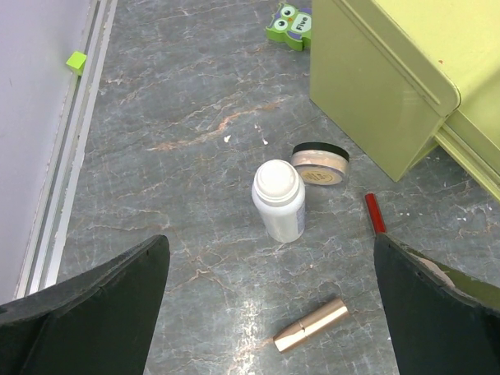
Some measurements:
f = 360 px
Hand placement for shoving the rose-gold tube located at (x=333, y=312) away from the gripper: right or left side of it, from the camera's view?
left
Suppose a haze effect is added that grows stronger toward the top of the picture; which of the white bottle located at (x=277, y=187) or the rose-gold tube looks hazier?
the white bottle
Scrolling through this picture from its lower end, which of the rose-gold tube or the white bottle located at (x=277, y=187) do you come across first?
the rose-gold tube
